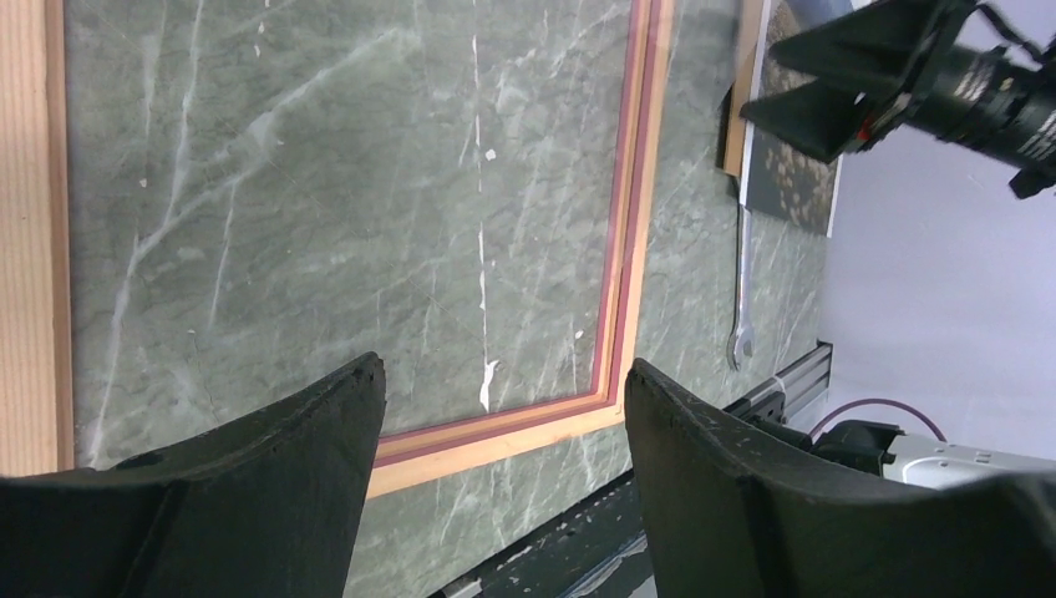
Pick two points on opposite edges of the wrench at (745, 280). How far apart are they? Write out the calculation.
Real span: about 15.5 cm
Opposite edges: (738, 369), (750, 220)
Span in pixels = sqrt((750 - 738)^2 + (369 - 220)^2) = 149 px
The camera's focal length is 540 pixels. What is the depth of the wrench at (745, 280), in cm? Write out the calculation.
Depth = focal length * real span / span in pixels = 540 * 15.5 / 149 = 56.2 cm
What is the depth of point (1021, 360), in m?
0.630
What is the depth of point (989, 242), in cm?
63.2
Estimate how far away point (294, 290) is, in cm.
23.7
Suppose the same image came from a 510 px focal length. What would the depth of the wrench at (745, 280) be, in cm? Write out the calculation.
Depth = focal length * real span / span in pixels = 510 * 15.5 / 149 = 53.1 cm
